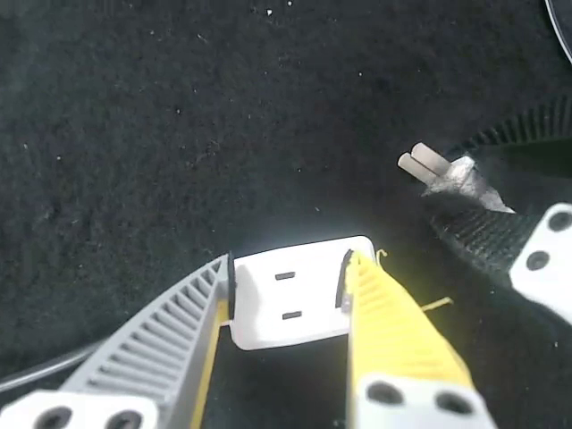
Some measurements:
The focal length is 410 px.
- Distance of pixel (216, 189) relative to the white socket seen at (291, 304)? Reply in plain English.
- Approximately 4.9 cm.
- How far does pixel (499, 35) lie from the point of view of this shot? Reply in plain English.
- The depth is 17.1 cm.
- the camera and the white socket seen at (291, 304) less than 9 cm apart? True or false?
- False
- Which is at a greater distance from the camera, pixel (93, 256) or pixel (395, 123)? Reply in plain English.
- Pixel (395, 123) is further away.
